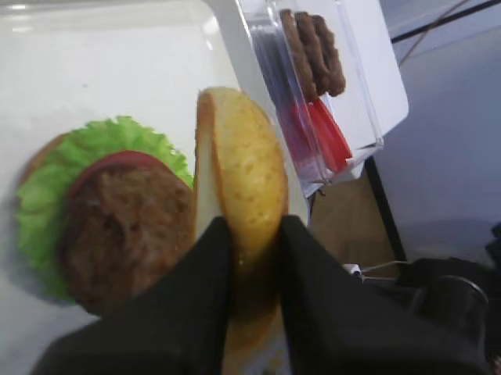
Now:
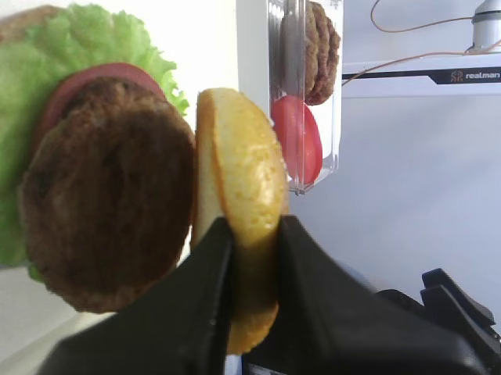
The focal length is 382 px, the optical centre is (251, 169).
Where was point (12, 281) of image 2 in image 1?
hidden
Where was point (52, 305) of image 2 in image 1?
hidden
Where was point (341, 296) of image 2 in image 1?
on the gripper
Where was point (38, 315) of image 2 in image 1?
hidden
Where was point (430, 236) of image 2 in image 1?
out of view
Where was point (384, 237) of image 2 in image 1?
out of view
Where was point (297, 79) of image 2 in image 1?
[296, 88]
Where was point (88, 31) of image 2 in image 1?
[85, 140]
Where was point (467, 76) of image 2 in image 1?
out of view
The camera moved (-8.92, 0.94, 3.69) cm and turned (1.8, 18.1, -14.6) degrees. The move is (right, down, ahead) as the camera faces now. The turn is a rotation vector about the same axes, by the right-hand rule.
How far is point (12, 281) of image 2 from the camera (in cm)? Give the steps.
Match in image 1: hidden, so can't triangulate
Depth by eye: about 15.0 cm
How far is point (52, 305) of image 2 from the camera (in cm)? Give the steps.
Match in image 1: hidden, so can't triangulate
Depth by eye: about 16.7 cm
